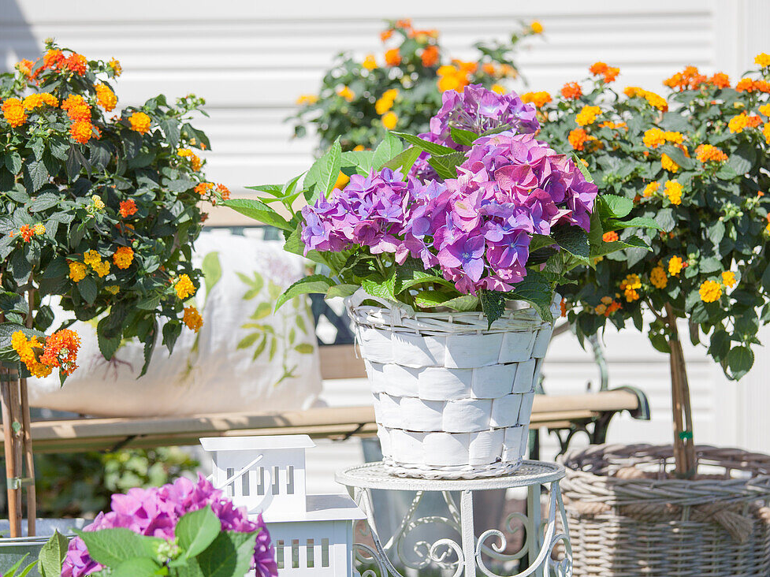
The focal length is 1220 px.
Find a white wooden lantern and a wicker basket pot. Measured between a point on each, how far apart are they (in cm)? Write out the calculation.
White wooden lantern: pixel (286, 501), depth ≈ 124.2 cm
Wicker basket pot: pixel (449, 386), depth ≈ 125.0 cm
Offset across the image ≈ 20.4 cm
Depth offset = 125.0 - 124.2 = 0.8 cm
Distance = √(offset across the image² + depth offset²) = √(20.4² + 0.8²) = 20.4 cm
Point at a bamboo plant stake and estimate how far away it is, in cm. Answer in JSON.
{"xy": [681, 402], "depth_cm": 164.4}
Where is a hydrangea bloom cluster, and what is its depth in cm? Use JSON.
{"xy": [459, 213], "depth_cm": 117.1}
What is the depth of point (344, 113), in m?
2.295
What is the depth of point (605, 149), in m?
1.551
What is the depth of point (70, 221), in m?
1.324
